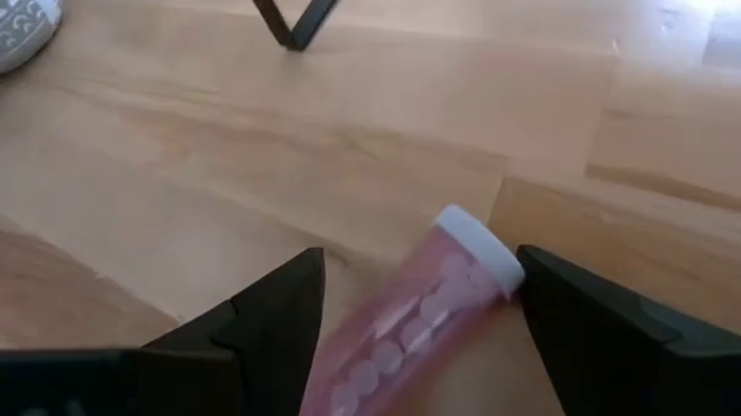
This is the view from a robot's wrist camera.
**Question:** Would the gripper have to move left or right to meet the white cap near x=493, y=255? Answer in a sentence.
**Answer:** The answer is right.

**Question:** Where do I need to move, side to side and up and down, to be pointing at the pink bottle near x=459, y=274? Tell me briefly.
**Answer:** 0.9 cm right and 0.4 cm down.

